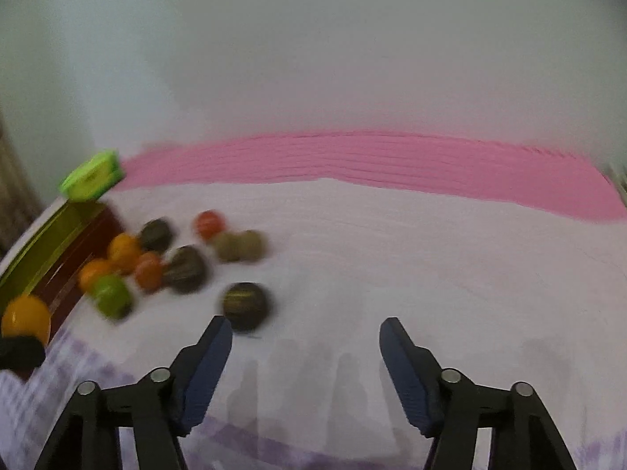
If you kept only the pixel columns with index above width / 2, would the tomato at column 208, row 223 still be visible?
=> no
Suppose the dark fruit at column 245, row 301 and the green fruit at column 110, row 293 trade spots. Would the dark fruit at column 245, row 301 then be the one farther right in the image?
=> no
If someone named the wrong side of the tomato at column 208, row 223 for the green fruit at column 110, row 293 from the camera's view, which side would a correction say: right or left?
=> left
